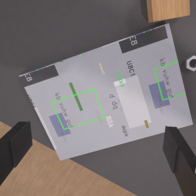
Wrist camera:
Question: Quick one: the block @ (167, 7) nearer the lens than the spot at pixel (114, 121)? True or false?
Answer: true

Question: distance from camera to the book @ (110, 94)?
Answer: 24.5 cm

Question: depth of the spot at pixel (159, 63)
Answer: 22.6 cm

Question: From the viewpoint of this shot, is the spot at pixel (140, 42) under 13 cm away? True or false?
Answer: false

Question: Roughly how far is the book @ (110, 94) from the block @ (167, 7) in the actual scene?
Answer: 11.2 cm

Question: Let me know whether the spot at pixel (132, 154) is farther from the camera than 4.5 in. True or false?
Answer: true

